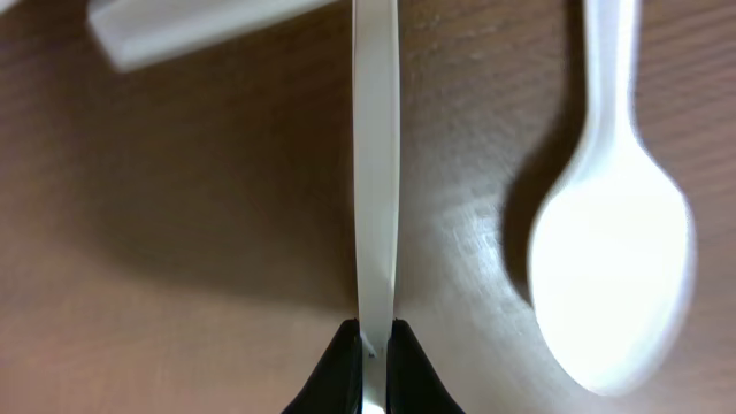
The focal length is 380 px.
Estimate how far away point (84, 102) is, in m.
0.080
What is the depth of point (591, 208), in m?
0.091
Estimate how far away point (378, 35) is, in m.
0.075
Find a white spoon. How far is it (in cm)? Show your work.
Location: (612, 246)
Edge pixels: (546, 197), (683, 197)
Span in the image = 683 - 546 = 137 px
Real span: about 3.6 cm
Depth = focal length * real span / span in the image = 380 * 3.6 / 137 = 10.0 cm
